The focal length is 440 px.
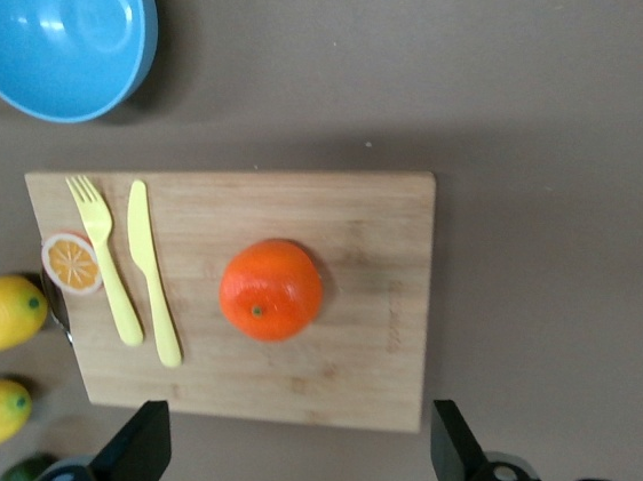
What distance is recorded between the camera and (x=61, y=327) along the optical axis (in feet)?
1.416

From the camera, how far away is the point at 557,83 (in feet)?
0.965

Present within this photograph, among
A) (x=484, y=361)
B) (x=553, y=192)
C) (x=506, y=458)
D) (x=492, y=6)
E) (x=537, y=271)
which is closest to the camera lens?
(x=492, y=6)

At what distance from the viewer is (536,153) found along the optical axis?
12.29 inches

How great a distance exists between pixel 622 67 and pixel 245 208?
279 mm

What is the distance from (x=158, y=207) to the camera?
359mm

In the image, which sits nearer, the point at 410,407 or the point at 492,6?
the point at 492,6

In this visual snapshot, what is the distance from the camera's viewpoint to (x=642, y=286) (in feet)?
1.099

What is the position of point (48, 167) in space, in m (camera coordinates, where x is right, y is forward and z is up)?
(-0.230, 0.375, 0.062)

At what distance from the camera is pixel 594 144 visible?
0.998 ft

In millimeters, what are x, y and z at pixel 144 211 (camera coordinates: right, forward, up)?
(-142, 359, 23)

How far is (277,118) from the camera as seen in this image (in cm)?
33.2

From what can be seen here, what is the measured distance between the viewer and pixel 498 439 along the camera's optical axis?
0.408 metres

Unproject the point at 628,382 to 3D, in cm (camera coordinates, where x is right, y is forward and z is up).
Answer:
(26.0, 36.6, -12.0)

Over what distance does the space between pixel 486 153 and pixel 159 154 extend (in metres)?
0.252

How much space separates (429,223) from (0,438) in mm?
468

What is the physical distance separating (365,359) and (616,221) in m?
0.223

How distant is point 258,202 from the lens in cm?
34.5

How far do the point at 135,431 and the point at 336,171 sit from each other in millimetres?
244

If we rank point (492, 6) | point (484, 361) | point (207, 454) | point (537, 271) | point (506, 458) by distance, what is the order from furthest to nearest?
1. point (207, 454)
2. point (506, 458)
3. point (484, 361)
4. point (537, 271)
5. point (492, 6)

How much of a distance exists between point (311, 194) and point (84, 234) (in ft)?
0.660

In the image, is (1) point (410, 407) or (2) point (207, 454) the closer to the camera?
(1) point (410, 407)

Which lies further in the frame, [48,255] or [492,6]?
[48,255]
